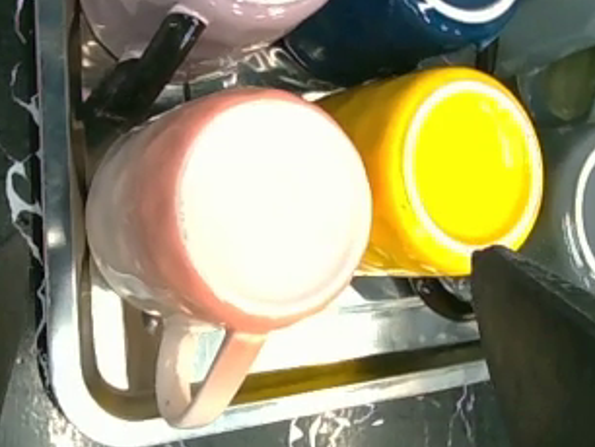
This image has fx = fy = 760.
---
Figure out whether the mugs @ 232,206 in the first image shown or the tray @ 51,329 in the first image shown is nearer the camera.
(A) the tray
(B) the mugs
B
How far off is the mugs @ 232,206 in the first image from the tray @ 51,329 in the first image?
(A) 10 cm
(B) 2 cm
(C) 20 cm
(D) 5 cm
A
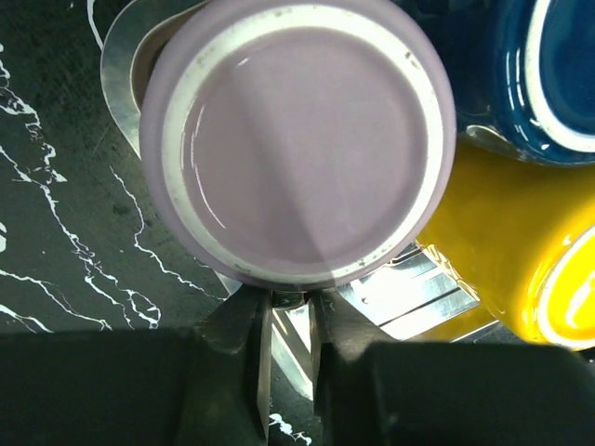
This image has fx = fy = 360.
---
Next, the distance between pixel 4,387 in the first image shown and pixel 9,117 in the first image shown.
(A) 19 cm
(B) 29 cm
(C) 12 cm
A
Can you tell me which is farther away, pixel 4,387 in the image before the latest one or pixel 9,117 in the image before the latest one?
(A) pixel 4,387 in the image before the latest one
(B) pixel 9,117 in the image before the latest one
B
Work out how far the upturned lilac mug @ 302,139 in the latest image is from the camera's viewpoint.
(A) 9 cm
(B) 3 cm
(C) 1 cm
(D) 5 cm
A
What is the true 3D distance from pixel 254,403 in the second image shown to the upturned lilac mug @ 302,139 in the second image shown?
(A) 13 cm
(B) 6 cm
B
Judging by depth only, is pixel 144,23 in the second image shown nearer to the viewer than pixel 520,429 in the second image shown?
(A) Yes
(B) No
B
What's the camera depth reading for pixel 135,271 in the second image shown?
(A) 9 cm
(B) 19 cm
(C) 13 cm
B
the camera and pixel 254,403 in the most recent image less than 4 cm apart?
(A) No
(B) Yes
A
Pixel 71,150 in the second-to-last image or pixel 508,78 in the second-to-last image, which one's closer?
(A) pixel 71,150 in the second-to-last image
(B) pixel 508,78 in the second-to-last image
A
